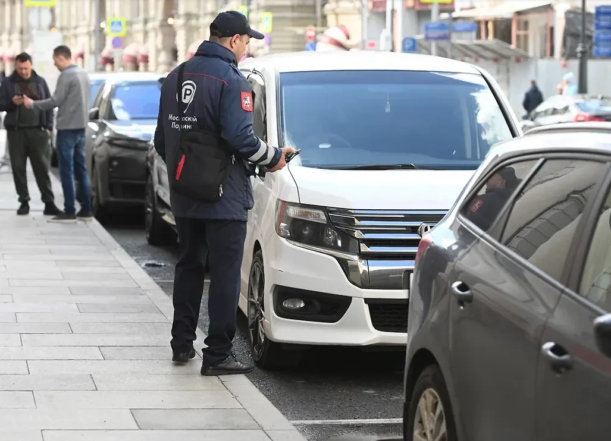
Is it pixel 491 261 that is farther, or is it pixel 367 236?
pixel 367 236

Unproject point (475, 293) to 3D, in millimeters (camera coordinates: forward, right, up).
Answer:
(4246, 564, -242)

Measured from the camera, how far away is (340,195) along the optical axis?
22.6 ft

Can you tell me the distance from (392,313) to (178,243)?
709 centimetres

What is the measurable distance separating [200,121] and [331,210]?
0.86 metres

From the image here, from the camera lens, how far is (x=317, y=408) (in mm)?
6613

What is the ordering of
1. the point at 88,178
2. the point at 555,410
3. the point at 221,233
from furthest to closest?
the point at 88,178 → the point at 221,233 → the point at 555,410

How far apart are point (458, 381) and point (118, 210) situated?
12.2 metres

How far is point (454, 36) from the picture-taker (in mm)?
52656

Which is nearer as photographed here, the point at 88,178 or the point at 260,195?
the point at 260,195

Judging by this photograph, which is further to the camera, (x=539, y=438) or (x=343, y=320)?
(x=343, y=320)

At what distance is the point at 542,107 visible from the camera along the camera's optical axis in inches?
1291

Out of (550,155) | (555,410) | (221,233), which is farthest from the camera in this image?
(221,233)

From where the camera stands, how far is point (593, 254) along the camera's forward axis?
3605 mm

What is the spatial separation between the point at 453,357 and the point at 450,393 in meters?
0.12

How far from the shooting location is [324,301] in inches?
270

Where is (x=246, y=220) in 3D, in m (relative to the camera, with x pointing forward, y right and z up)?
(6.85, -0.32, 0.00)

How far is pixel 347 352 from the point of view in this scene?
8023mm

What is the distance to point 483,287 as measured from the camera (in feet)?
13.8

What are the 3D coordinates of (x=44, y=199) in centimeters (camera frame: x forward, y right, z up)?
(1500, -306, 24)

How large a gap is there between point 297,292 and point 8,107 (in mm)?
8628

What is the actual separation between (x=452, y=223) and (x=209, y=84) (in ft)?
7.13

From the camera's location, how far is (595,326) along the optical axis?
10.4 ft
